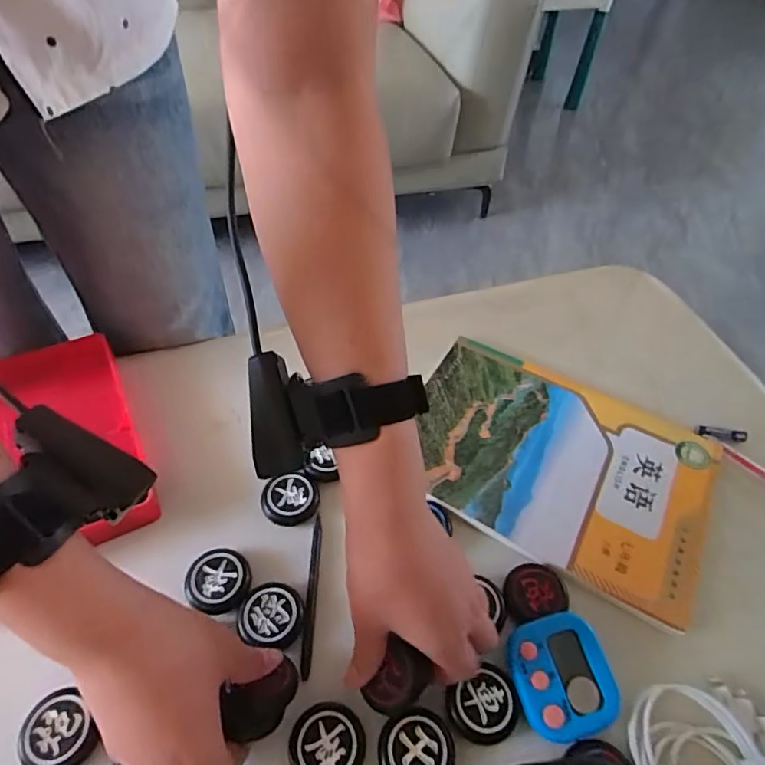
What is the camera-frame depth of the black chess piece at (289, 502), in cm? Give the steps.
Edges: (260, 499), (319, 499)
True size across the view ≈ 4.7 cm
Size in the image = 319 - 260 = 59 px
Focal length ≈ 540 px
Distance = focal length * true size / size in the image = 540 * 4.7 / 59 = 43.0 cm
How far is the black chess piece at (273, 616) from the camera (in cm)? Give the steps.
Edges: (269, 582), (269, 648)
True size across the view ≈ 4.6 cm
Size in the image = 648 - 582 = 66 px
Distance = focal length * true size / size in the image = 540 * 4.6 / 66 = 37.6 cm
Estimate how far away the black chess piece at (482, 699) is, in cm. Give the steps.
Edges: (462, 681), (503, 741)
True size across the view ≈ 4.5 cm
Size in the image = sqrt((503 - 462)^2 + (741 - 681)^2) = 73 px
Distance = focal length * true size / size in the image = 540 * 4.5 / 73 = 33.3 cm
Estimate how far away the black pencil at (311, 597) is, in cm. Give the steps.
Edges: (319, 513), (304, 681)
True size across the view ≈ 12.1 cm
Size in the image = sqrt((319 - 304)^2 + (681 - 513)^2) = 169 px
Distance = focal length * true size / size in the image = 540 * 12.1 / 169 = 38.7 cm
